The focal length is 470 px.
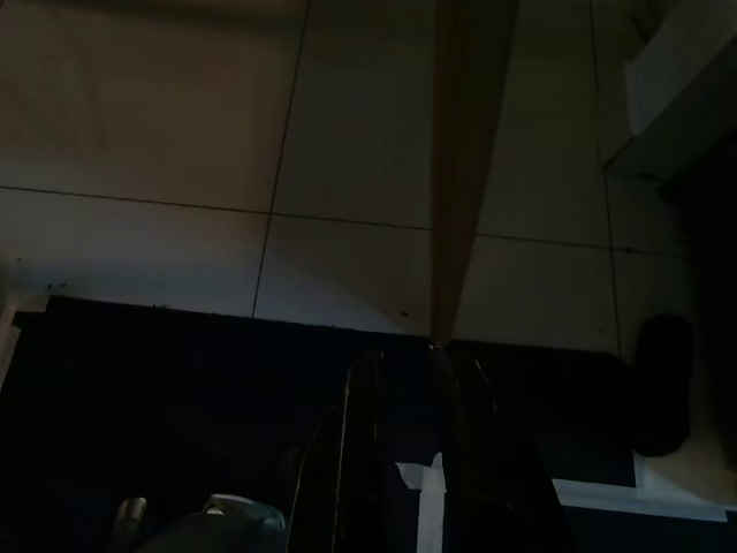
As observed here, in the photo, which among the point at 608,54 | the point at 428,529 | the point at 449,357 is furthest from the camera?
the point at 608,54

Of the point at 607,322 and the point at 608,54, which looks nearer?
the point at 607,322

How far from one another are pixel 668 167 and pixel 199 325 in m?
0.78

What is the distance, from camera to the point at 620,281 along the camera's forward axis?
71.6 cm

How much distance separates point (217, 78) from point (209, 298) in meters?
0.43

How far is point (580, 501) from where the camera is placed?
2.008ft

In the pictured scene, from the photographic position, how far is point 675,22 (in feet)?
2.09

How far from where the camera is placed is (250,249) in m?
0.73

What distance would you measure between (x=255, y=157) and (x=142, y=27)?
384mm

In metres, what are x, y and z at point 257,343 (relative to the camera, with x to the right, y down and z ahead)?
(-0.164, 0.107, 0.681)

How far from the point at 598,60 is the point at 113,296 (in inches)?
36.92

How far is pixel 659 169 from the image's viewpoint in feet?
2.49

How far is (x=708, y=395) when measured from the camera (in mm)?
659

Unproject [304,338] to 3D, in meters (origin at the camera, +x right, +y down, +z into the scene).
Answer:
(-0.095, 0.099, 0.685)

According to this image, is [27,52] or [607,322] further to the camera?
[27,52]

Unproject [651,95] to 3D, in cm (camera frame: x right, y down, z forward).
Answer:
(41.1, -25.7, 67.4)

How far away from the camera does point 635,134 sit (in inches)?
27.60

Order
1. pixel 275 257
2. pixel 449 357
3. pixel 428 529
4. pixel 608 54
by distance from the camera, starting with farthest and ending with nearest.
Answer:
pixel 608 54 → pixel 275 257 → pixel 428 529 → pixel 449 357

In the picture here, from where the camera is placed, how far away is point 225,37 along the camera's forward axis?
2.904ft

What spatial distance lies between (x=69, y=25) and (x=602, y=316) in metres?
1.10

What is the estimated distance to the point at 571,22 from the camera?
89.6 cm

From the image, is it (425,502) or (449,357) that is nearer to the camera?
(449,357)

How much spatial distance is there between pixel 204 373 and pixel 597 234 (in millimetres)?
642
